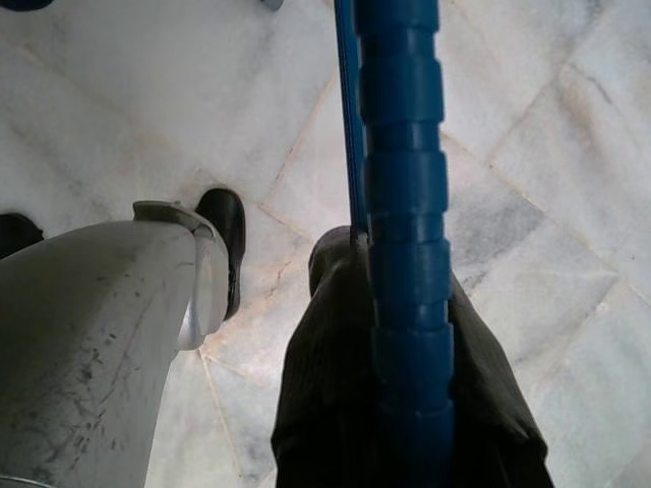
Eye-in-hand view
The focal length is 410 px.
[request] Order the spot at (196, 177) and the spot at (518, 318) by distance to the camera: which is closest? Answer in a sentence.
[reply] I'd say the spot at (196, 177).
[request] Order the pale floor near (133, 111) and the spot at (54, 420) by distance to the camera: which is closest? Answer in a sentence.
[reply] I'd say the spot at (54, 420).
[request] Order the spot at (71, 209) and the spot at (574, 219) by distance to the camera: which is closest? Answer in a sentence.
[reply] I'd say the spot at (71, 209).
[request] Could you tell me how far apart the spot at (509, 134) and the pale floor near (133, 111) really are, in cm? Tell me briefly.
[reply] Straight line: 56.1 cm.
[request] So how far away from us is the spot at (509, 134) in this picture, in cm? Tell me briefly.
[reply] Close to 64.8 cm.
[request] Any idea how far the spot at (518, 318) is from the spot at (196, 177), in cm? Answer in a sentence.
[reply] The distance is about 56.6 cm.
